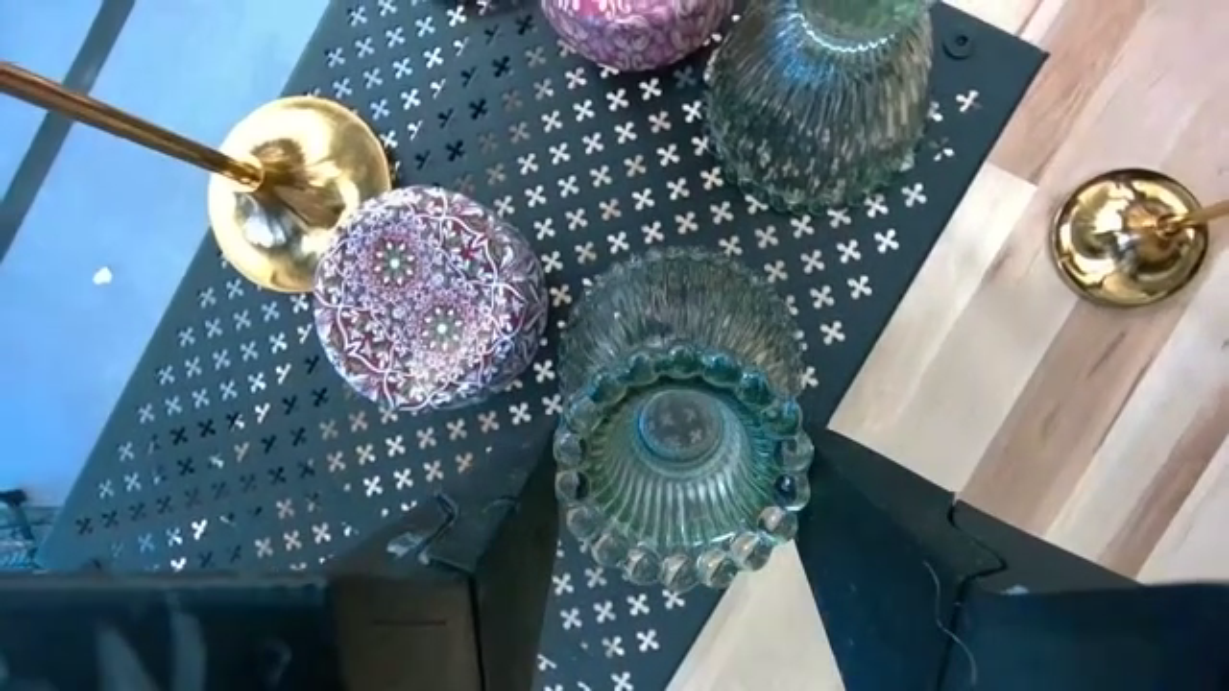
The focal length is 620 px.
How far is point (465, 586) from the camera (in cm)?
5.8
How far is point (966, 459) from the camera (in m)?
0.309
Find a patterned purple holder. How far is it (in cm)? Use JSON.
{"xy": [427, 298], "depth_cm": 16.2}
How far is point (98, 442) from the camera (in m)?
0.227
